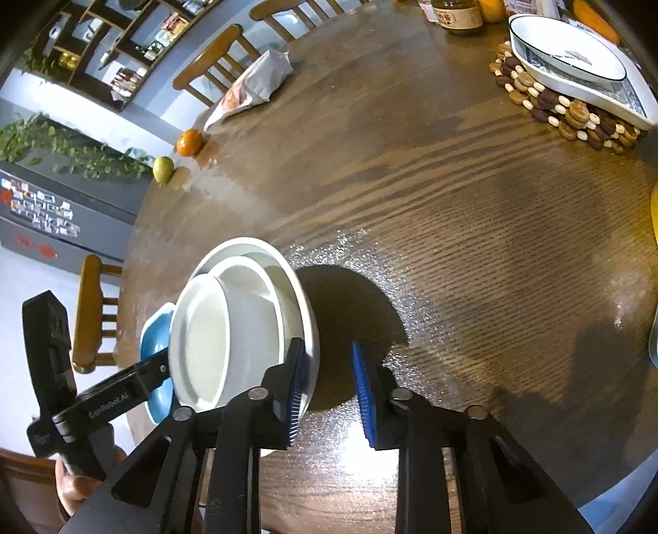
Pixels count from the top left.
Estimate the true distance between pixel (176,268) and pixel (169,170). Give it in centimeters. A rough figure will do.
The distance is about 32cm.

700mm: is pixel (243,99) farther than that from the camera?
no

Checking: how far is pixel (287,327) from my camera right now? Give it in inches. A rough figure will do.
5in or so.

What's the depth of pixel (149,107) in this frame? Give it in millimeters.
It's 957mm away.

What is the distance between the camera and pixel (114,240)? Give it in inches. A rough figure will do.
Approximately 43in.

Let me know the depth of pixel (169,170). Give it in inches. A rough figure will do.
The depth is 19in.

